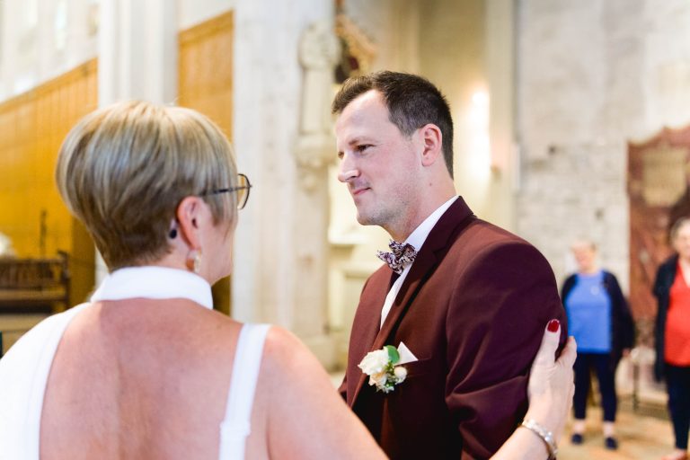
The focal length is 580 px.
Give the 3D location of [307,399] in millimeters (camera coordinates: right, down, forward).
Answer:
(-62, 284, 972)

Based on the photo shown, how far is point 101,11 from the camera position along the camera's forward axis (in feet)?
21.7

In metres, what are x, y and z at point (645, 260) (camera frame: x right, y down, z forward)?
(3.65, 0.38, 7.04)

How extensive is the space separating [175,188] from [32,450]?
1.73ft

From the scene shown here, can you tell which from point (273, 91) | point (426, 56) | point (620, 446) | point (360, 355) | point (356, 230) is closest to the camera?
point (360, 355)

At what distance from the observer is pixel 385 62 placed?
1098 cm

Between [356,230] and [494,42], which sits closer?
[494,42]

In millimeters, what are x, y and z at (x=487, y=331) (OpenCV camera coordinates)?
(332, 236, 1352)

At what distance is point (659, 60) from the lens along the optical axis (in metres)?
7.01

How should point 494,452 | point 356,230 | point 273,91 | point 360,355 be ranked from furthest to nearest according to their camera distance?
point 356,230, point 273,91, point 360,355, point 494,452

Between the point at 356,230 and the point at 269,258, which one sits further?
the point at 356,230

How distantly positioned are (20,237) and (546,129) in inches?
258

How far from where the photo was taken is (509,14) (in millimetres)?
8195

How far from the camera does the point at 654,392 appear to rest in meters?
6.89

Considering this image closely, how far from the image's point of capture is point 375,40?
10.3 metres

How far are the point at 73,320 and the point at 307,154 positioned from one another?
571cm

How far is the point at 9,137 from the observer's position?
6.09 metres

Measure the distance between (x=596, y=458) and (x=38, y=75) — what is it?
678cm

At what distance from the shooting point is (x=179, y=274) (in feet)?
3.47

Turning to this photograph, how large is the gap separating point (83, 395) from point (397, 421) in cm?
81

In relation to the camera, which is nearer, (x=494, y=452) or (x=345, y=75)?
(x=494, y=452)

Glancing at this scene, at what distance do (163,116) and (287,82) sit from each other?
5895 mm

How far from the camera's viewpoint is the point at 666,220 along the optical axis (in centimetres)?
690
